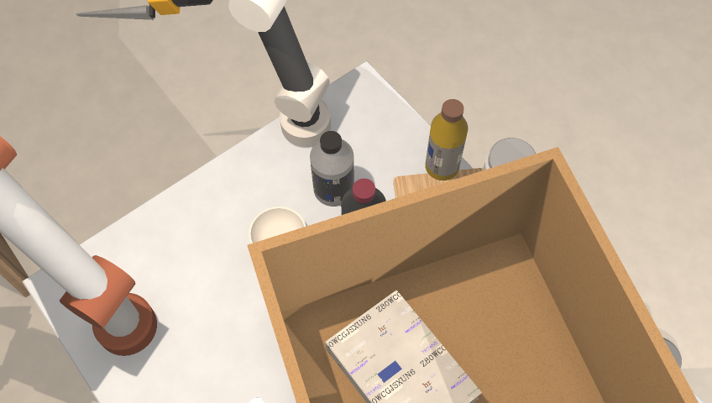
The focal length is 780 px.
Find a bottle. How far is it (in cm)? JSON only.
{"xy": [332, 168], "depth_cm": 108.8}
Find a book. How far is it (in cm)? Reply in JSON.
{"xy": [399, 358], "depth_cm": 103.1}
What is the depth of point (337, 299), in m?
1.106
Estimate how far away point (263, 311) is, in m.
1.104
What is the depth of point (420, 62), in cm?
237.3
